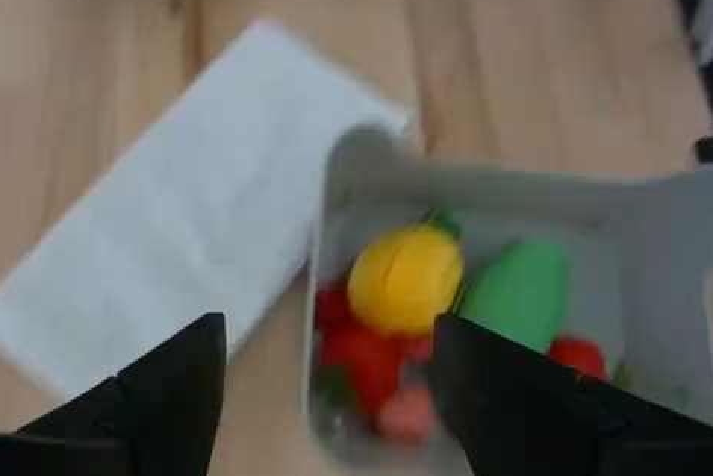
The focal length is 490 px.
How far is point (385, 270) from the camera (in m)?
0.225
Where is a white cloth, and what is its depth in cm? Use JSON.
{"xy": [177, 235], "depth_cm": 26.4}
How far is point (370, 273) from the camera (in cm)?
22.9
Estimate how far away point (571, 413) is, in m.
0.064
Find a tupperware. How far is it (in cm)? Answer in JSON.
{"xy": [526, 220], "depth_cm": 27.9}
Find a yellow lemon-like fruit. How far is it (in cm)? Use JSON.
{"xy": [404, 278], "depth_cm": 22.1}
